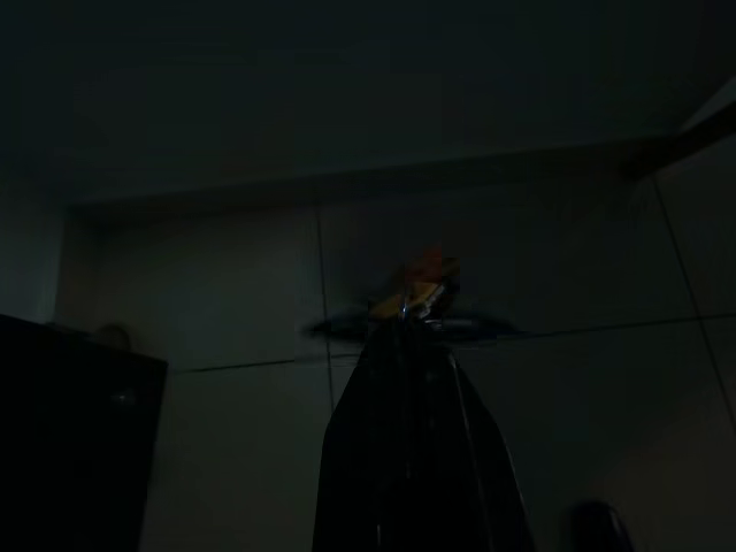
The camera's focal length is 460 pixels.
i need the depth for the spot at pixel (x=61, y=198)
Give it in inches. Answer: 29.3 inches
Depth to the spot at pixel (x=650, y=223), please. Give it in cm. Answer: 78.4 centimetres
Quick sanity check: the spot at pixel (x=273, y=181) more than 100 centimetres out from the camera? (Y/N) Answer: N
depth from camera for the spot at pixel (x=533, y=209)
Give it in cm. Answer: 80.0 centimetres
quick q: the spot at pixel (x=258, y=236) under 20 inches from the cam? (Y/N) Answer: N
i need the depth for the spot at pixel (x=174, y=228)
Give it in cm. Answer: 82.8 centimetres
